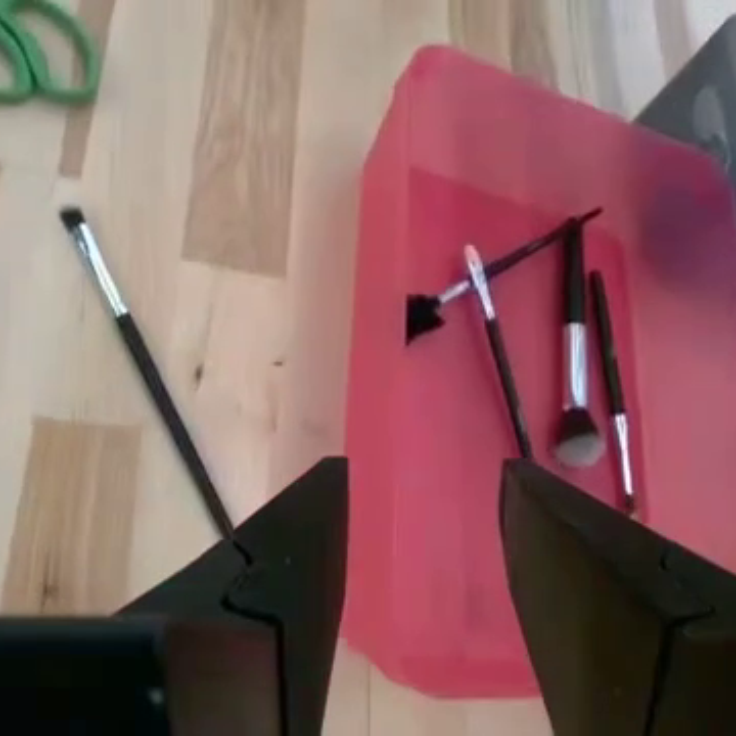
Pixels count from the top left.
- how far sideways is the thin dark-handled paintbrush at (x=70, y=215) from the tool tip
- 12.7 centimeters to the left
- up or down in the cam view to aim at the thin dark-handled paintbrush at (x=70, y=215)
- Up
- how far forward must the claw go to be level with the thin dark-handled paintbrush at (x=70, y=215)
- Roughly 17.1 centimeters
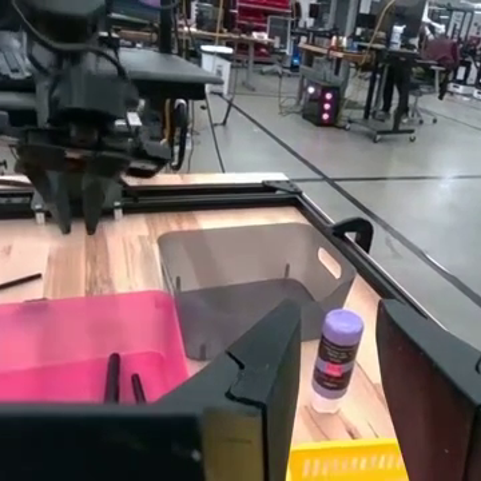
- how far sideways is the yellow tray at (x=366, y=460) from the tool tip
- 3.7 centimeters to the right
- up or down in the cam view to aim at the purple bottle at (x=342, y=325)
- Down
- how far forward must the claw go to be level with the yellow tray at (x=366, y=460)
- Roughly 13.9 centimeters
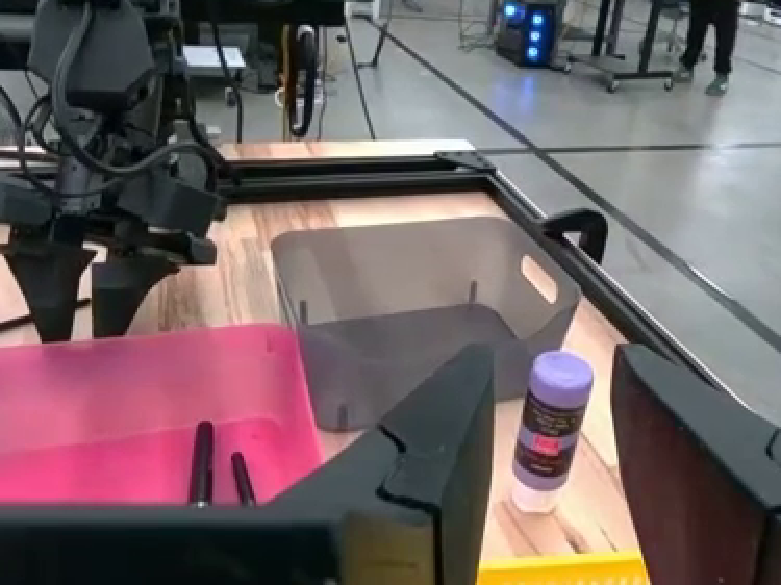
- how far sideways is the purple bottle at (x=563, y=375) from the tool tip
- 2.7 centimeters to the right
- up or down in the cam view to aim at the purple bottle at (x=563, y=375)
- Down
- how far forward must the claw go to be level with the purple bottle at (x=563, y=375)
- Roughly 21.7 centimeters
